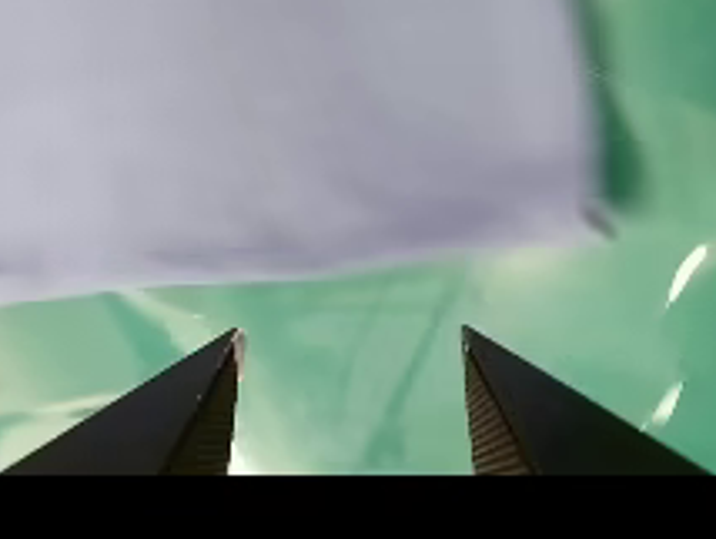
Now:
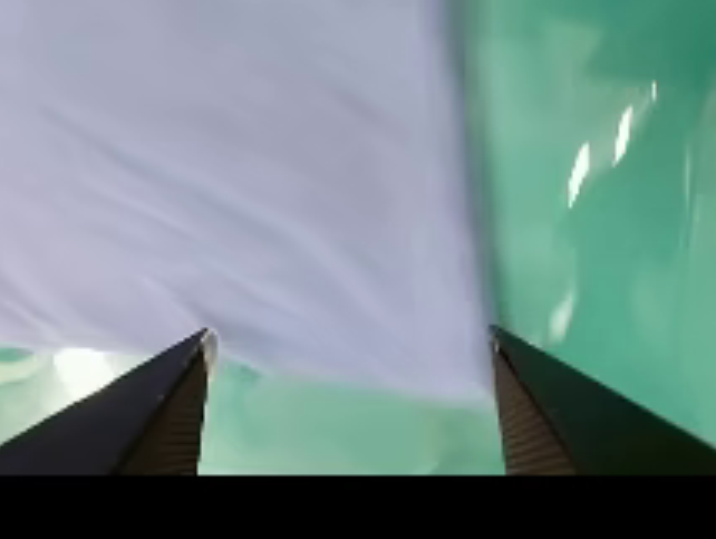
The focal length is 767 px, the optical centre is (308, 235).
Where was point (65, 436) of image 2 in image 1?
on the gripper
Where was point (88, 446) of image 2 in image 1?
on the gripper
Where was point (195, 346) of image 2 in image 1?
on the gripper
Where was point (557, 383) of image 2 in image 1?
on the gripper
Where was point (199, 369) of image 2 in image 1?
on the gripper
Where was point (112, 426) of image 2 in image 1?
on the gripper
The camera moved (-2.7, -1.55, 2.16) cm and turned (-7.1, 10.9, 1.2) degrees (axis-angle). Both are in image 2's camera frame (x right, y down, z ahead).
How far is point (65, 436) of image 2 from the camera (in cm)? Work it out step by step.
Same point in image 1: it moves with the camera, so can't triangulate
Depth by eye ≈ 11.4 cm
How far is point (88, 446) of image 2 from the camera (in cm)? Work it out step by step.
Same point in image 1: it moves with the camera, so can't triangulate
Depth by eye ≈ 11.1 cm
